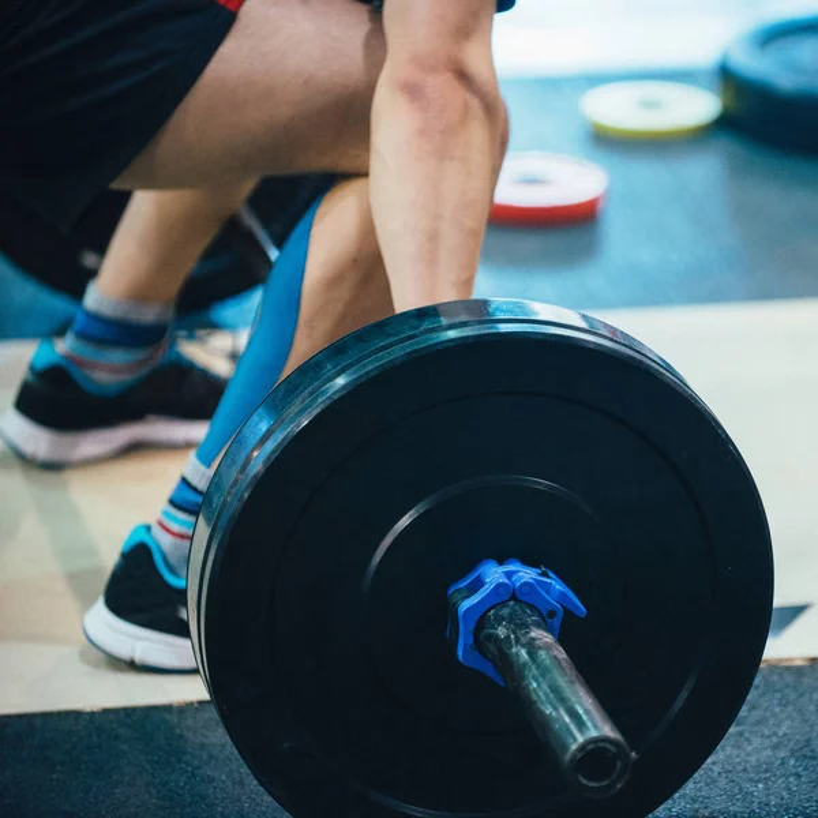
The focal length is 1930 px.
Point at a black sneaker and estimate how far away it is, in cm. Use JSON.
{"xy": [142, 611], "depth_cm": 164.3}
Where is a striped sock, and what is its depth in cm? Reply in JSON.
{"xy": [182, 514], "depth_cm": 164.2}
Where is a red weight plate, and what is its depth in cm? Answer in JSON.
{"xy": [548, 190], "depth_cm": 265.8}
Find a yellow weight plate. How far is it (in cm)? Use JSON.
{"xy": [650, 109], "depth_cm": 302.1}
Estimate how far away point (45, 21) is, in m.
1.463
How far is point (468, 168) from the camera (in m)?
1.404
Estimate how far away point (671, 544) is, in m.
1.291
